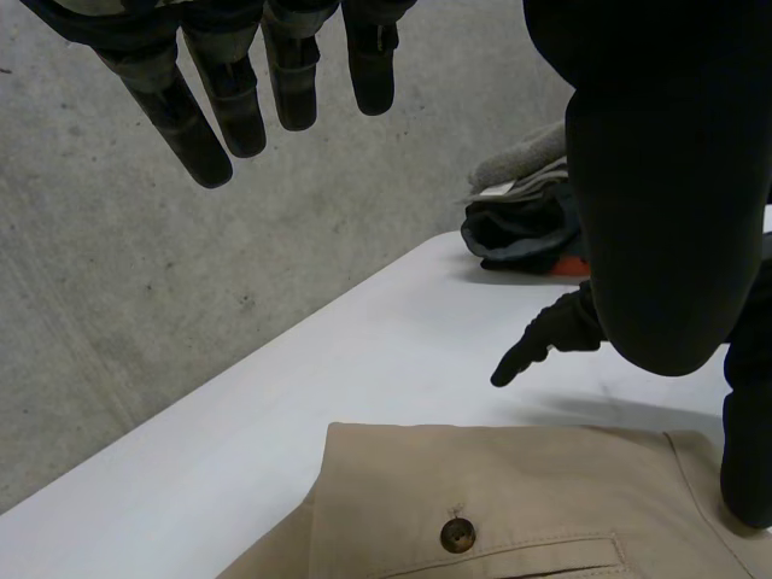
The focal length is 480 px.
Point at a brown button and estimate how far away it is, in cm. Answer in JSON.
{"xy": [456, 536], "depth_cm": 25.7}
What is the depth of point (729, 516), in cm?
23.3
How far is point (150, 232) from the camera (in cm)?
60.5
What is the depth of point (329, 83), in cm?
77.5
